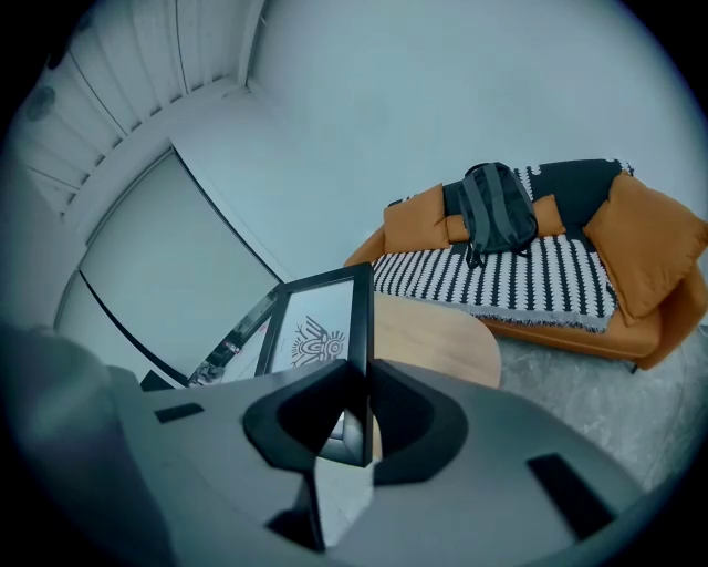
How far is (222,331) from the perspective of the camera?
4.926 ft

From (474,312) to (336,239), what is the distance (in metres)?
1.490

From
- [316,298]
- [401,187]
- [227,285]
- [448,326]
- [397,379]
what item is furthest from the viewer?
[227,285]

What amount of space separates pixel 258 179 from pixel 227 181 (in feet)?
1.061

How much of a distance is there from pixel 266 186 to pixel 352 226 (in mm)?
998

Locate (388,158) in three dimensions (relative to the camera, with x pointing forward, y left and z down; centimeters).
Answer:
(99.2, -21.7, -83.2)

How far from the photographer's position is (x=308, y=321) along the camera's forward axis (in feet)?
0.464

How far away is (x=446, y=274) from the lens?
762mm

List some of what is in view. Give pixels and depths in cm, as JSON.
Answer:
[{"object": "table", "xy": [437, 339], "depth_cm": 48.5}]

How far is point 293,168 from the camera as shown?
148.1cm

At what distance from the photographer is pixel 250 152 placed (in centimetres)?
128.8

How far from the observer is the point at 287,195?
151.8 cm

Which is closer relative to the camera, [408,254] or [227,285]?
[408,254]

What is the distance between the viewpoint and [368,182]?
4.094ft

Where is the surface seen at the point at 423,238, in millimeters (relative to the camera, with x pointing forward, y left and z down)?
(982, -410, -256)

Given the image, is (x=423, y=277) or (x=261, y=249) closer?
(x=423, y=277)

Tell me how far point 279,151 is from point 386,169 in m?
1.196

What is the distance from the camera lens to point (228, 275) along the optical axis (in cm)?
150.2
